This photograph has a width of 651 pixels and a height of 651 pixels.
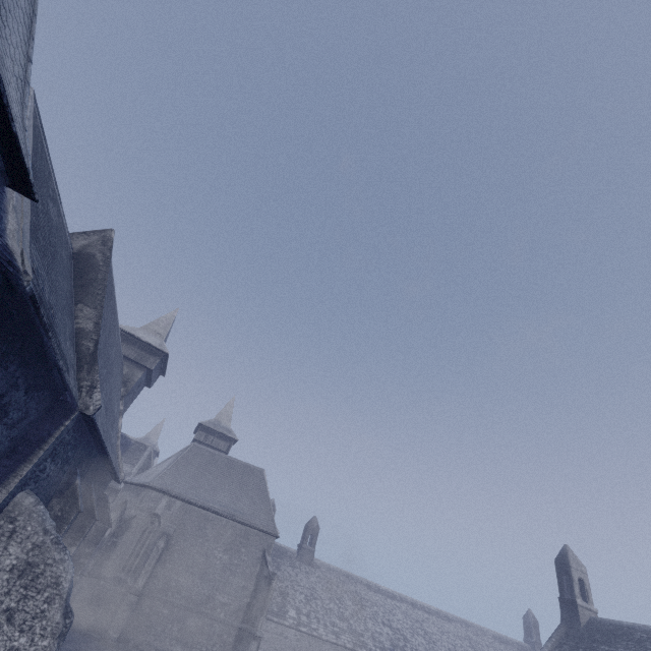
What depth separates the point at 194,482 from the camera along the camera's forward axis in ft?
82.7

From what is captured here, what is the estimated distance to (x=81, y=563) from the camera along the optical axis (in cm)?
1769

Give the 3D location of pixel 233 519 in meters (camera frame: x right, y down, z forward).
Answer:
(-6.64, 13.98, 23.48)

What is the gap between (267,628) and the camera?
2950cm

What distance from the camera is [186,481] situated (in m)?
25.0

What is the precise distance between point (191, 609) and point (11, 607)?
54.6ft

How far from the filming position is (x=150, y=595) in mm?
20109

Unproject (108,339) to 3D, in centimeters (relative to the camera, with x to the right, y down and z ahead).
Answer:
(-996, 63, 1492)

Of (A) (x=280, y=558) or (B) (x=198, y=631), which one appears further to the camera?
(A) (x=280, y=558)

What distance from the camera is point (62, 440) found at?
32.5 feet

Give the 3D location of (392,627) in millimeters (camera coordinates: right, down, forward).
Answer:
(7382, 33414, 36062)

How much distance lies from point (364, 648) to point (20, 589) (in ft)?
120

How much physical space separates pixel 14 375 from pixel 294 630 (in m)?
35.8

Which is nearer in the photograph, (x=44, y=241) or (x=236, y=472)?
(x=44, y=241)

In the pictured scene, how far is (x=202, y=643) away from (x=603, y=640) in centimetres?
2394

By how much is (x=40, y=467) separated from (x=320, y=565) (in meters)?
39.6

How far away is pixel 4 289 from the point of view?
579cm

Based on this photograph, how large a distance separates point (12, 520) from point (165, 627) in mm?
16995

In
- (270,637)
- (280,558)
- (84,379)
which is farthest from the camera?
(280,558)

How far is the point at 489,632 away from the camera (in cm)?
4359

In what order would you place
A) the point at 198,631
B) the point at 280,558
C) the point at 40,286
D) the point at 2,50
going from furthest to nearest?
the point at 280,558 > the point at 198,631 > the point at 40,286 > the point at 2,50

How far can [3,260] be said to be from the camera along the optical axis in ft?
16.6

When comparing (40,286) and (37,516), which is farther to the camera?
(37,516)
